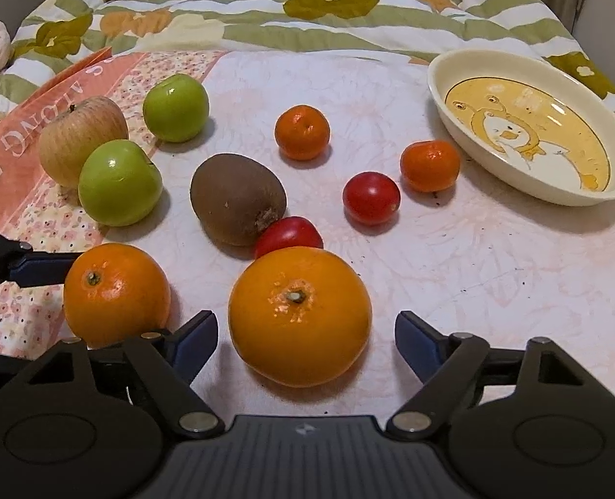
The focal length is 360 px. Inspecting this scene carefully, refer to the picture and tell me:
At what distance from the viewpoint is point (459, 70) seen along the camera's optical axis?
11.19 inches

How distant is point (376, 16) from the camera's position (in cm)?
71.5

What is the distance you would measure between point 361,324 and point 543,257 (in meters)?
0.139

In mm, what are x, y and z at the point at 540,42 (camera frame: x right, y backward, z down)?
(657, -734, -569)

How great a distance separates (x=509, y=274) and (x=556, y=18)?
3.538 feet

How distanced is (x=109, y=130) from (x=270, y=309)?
0.179 meters

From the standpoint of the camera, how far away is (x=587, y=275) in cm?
18.6

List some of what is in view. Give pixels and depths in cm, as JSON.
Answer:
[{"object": "cream dish", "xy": [537, 178], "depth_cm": 18.5}, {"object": "reddish apple", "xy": [80, 136], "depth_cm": 20.1}, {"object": "striped floral quilt", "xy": [298, 15], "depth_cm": 78.4}, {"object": "kiwi", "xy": [238, 198], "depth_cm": 18.8}]

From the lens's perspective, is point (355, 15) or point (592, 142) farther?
point (355, 15)

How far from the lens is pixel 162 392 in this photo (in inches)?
2.63

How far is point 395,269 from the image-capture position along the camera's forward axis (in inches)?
7.78

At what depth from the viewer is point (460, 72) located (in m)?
0.286

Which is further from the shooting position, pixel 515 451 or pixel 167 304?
pixel 167 304

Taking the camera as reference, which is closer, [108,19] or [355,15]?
[355,15]

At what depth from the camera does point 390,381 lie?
6.44 inches

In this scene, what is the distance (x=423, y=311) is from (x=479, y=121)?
0.176 m

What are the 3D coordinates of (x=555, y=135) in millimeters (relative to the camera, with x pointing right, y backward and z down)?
(219, -253, -97)

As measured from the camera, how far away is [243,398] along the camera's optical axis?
0.529 ft
